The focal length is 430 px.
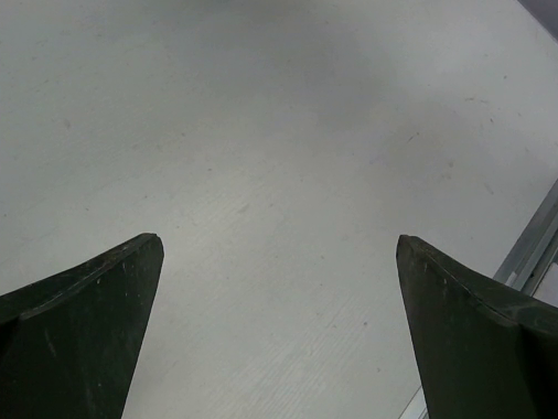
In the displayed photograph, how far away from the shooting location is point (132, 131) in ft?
1.174

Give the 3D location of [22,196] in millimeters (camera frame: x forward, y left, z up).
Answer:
(315, 184, 9)

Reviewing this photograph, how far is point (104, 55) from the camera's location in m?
0.372

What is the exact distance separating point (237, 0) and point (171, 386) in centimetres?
36.6

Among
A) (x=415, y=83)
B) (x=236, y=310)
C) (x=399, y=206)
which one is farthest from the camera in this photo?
(x=415, y=83)

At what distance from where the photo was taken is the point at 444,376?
10.3 centimetres

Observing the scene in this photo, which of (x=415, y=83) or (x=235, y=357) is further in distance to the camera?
(x=415, y=83)

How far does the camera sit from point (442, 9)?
546 mm

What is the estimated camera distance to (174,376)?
307 mm

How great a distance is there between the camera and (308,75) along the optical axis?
1.431ft

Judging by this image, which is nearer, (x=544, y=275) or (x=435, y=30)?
(x=544, y=275)

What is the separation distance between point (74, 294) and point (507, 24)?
665 millimetres

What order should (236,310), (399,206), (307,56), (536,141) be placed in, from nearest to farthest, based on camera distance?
(236,310), (399,206), (307,56), (536,141)

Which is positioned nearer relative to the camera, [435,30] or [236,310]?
[236,310]

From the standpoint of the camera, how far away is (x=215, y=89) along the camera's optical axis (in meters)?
0.396

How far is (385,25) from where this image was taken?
499mm

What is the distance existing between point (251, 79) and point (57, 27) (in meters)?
0.172

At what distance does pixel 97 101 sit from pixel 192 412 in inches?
9.89

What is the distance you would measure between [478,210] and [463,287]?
39.2 centimetres

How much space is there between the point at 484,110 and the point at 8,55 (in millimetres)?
488

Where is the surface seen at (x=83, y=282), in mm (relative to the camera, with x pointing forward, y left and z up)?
(101, 45, -17)

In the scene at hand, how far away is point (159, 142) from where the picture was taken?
0.362 m

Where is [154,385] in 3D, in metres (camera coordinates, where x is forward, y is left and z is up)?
(0.301, 0.085, -0.120)
